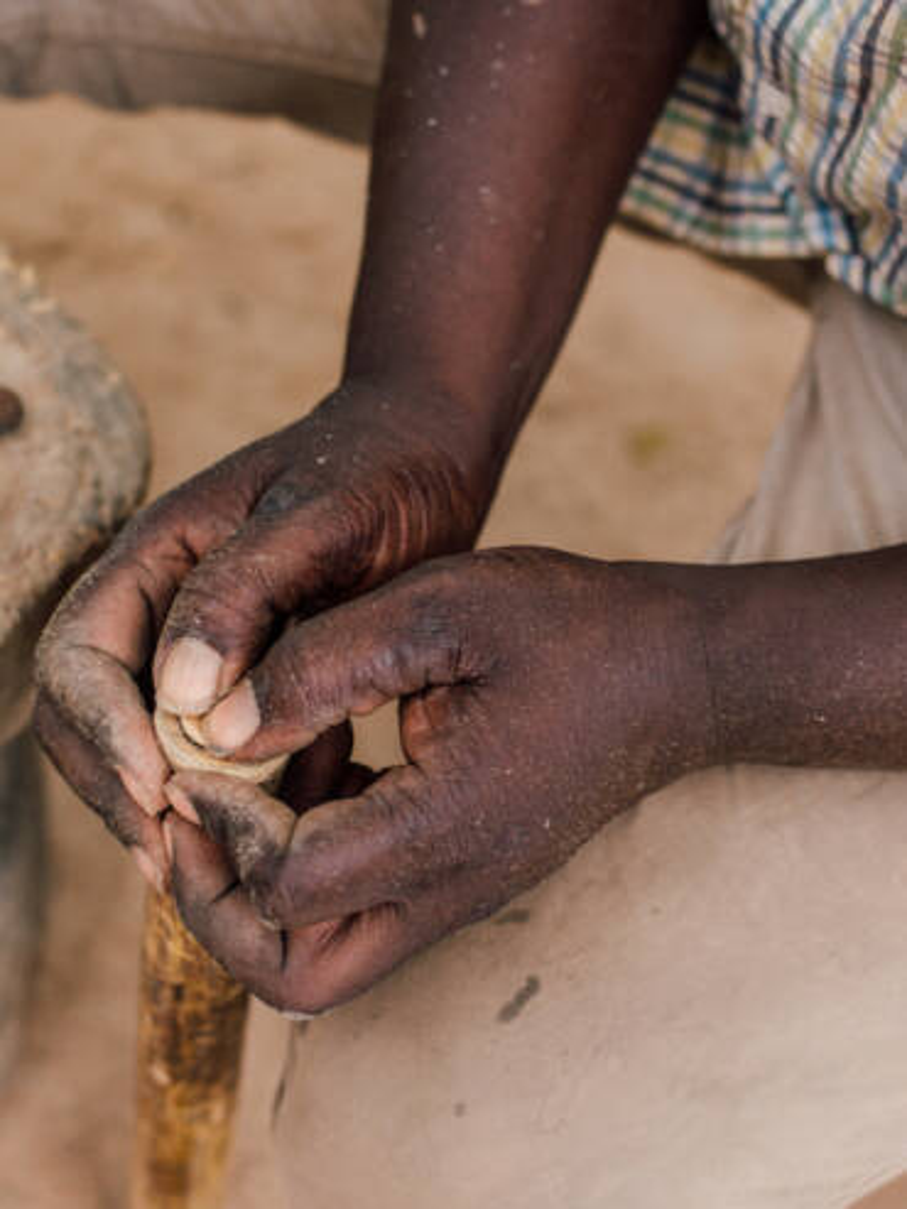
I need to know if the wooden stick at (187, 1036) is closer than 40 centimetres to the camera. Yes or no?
No.
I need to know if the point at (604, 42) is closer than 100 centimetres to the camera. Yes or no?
Yes.
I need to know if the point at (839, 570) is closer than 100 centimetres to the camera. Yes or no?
Yes.
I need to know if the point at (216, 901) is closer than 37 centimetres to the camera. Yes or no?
No.
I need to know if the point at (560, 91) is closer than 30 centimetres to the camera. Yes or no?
No.
